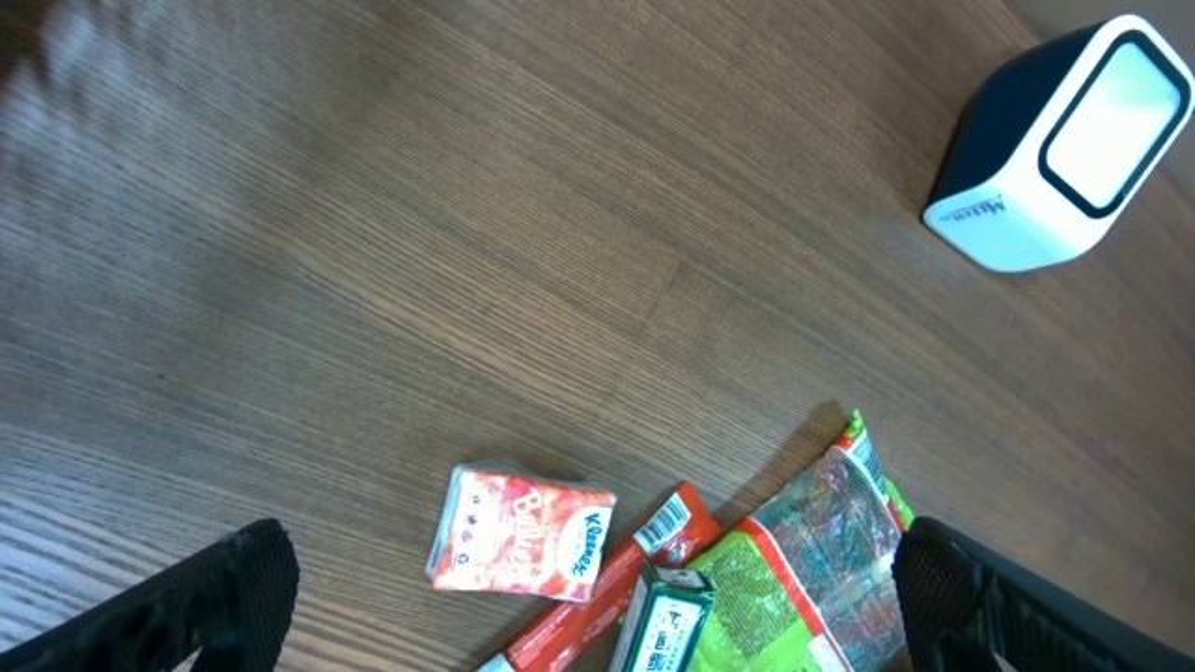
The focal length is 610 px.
If you read the image row by row starting at the bottom edge, which of the red packet located at (525, 525) or the white barcode scanner comes up first?
=> The red packet
Suppose the photo is turned upside down. Does the white barcode scanner end up nearer the bottom than the red packet located at (525, 525)?
=> Yes
If the red packet located at (525, 525) stays put and the white barcode scanner is nudged sideways toward it, is the white barcode scanner nudged left or right?
=> Left
Project the centers of the red packet located at (525, 525) and the white barcode scanner onto the image's horizontal axis. Which end of the resulting interval, right or left, comes from the red packet located at (525, 525)?
=> Left
